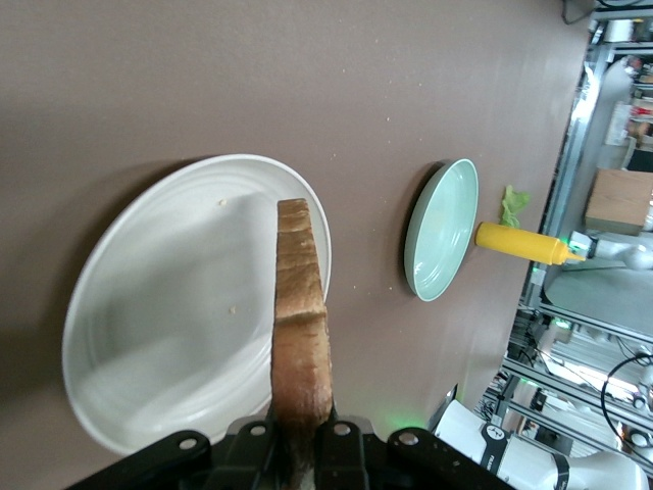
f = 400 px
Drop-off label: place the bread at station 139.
Could you work out the distance between the spot at 467,395 and the plate @ 153,337? Tell me briefly.
=> Around 108.9cm.
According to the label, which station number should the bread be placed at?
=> The bread should be placed at station 139.
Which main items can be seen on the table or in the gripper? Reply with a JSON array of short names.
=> ["white plate", "slice of bread", "pale green dish", "yellow squeeze bottle", "green leafy piece"]
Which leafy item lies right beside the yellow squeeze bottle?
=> A small green leafy piece that looks like lettuce is next to the yellow bottle.
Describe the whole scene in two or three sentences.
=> A black gripper holds a slice of bread over a large white plate on a brownish-grey table. A pale green dish, a yellow squeeze bottle and a piece of green leaf are also on the table. White robot arm parts, metal framing and a brown box-like object are visible beyond it.
camera to the slice @ 301,327 distance pls
Answer in a sentence.
=> Its depth is about 12.1cm.
Checking: how far is the plate @ 153,337 from my camera right now? Tell me briefly.
=> Roughly 23.6cm from the viewpoint.
What's the z-distance of the spot at 502,34 from the camera? Tell me briefly.
=> 57.8cm from the camera.
